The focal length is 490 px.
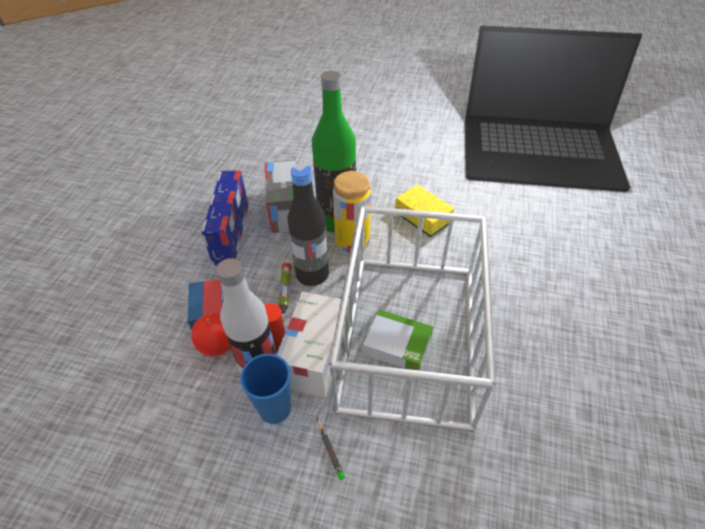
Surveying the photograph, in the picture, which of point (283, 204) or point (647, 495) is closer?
point (647, 495)

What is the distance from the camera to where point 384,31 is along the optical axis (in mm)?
1531

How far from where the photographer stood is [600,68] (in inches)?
42.46

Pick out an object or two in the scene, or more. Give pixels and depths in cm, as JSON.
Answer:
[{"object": "sponge", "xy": [426, 204], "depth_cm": 94.5}, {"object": "bottle", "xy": [331, 145], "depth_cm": 80.6}, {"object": "box", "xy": [310, 343], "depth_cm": 70.1}, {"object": "pencil", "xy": [330, 451], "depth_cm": 66.5}]

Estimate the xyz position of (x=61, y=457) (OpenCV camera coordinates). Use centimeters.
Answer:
(-39.8, 26.3, 67.2)

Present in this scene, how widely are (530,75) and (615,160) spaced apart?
10.45 inches

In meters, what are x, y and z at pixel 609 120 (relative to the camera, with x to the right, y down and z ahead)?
(0.596, -0.335, 1.143)

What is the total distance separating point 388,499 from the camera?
2.075ft

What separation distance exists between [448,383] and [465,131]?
2.401ft

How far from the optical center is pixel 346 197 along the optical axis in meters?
0.81

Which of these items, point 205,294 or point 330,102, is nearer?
point 330,102

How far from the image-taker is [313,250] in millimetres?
798

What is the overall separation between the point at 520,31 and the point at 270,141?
0.60 metres

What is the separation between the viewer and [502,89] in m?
1.13

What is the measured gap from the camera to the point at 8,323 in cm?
82.0

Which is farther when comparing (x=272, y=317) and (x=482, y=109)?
(x=482, y=109)

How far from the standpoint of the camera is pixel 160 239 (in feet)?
3.10

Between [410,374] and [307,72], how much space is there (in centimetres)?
103.4
